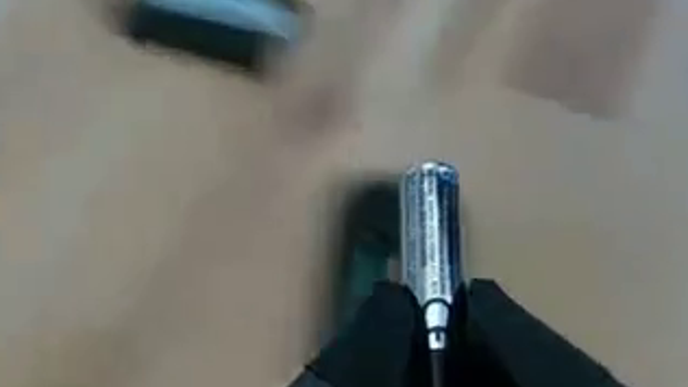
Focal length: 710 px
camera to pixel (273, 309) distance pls 21.7 cm
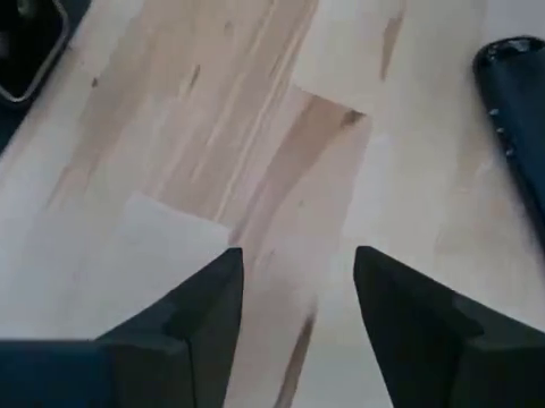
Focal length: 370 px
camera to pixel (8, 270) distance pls 11.6 cm
